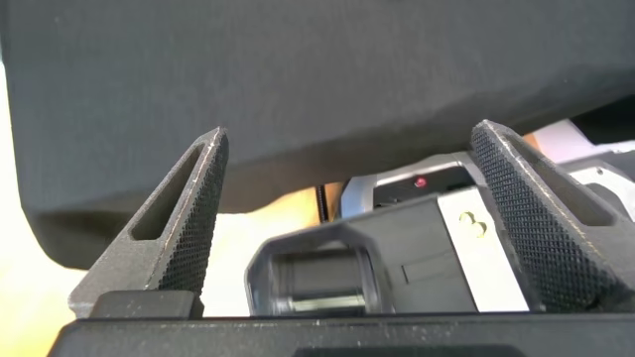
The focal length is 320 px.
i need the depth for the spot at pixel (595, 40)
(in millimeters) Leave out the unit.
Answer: 451
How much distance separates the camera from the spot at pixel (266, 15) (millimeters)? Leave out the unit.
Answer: 445
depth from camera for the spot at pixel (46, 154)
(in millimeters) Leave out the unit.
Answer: 386
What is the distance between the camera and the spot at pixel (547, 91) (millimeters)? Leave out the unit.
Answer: 433
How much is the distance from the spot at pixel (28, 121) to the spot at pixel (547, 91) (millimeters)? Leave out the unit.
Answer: 677
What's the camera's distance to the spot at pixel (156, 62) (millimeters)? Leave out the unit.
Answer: 422
